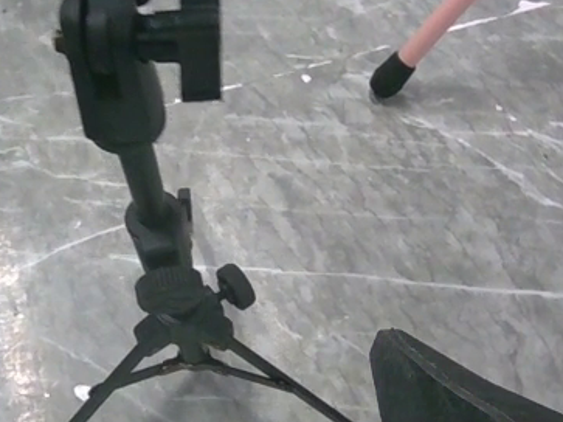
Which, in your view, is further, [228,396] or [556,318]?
[556,318]

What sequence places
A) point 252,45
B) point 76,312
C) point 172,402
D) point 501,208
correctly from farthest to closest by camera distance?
1. point 252,45
2. point 501,208
3. point 76,312
4. point 172,402

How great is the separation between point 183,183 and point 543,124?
22.5 centimetres

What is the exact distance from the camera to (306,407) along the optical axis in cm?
34.9

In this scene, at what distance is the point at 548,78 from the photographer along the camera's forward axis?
1.505 feet

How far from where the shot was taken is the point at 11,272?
1.244 feet

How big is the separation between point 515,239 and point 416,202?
59 mm

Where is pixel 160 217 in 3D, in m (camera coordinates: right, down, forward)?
(-0.038, 0.002, 0.210)

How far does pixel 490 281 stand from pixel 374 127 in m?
0.119

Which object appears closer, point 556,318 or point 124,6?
point 124,6

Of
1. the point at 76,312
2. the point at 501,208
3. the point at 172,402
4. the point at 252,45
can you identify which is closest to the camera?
the point at 172,402

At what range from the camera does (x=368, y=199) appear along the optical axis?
0.411 meters

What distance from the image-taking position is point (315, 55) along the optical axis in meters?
0.464

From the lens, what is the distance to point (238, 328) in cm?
36.9

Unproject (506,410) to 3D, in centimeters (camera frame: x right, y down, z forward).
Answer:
(3.2, 2.9, 9.9)

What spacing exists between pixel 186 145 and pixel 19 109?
118 millimetres

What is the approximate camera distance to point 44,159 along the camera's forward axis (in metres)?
0.419

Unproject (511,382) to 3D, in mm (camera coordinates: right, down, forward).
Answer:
(118, 90, 360)

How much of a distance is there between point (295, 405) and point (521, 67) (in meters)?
0.268

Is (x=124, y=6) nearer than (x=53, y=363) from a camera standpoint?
Yes

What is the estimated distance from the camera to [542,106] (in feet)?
1.468

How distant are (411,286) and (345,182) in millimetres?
76

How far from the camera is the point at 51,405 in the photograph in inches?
13.47
